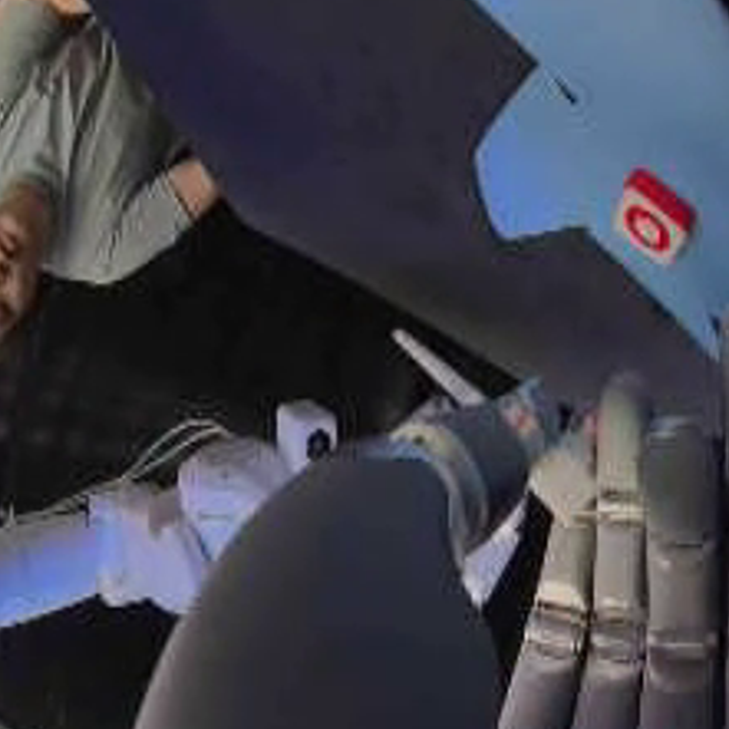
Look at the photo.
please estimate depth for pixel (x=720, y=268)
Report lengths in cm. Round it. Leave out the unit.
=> 13
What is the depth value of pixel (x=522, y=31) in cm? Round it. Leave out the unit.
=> 12
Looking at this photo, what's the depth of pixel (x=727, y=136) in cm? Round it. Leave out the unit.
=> 9
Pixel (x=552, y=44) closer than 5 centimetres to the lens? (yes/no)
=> No
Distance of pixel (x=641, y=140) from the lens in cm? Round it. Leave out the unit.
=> 12
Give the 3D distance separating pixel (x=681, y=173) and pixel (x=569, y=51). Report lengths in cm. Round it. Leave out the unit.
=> 5
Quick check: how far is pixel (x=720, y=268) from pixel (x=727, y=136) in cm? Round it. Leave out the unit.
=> 5
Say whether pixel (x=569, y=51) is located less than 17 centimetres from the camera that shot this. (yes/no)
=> Yes
